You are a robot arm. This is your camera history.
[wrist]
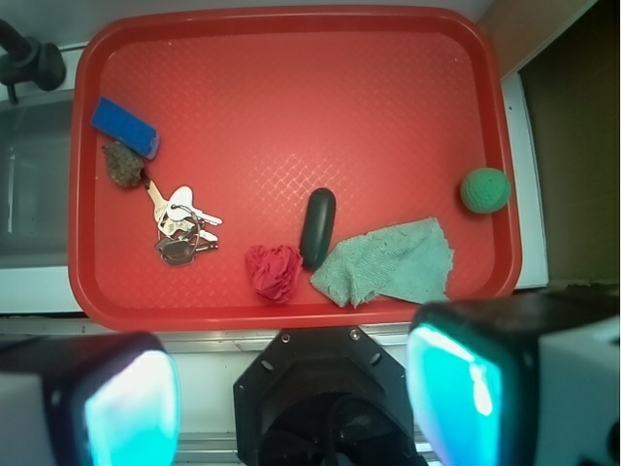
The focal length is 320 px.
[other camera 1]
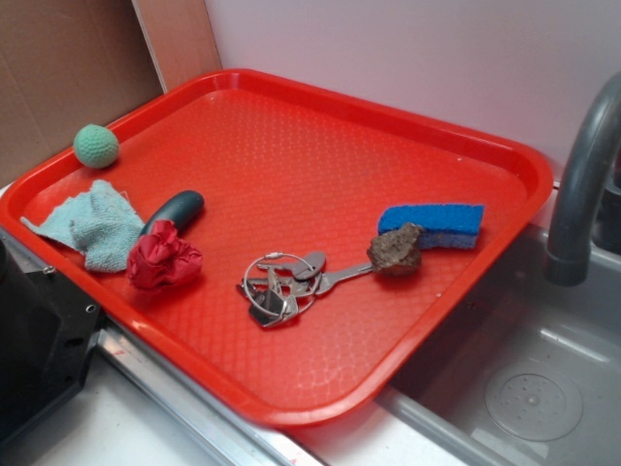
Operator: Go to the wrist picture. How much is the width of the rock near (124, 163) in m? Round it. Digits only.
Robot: 0.03
